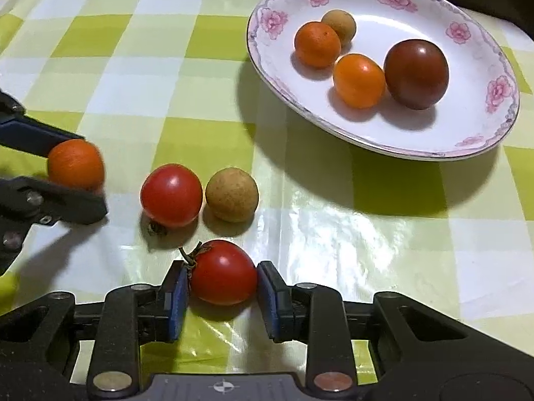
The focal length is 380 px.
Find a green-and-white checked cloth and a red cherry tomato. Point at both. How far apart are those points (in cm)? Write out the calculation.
Green-and-white checked cloth: pixel (134, 60), depth ≈ 25.8 cm
Red cherry tomato: pixel (171, 196), depth ≈ 17.0 cm
Offset across the image ≈ 10.2 cm
Depth offset = 25.8 - 17.0 = 8.8 cm
Straight-line distance = √(offset across the image² + depth offset²) = √(10.2² + 8.8²) = 13.5 cm
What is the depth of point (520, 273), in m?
0.15
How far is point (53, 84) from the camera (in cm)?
24.9
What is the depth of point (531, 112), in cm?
21.1
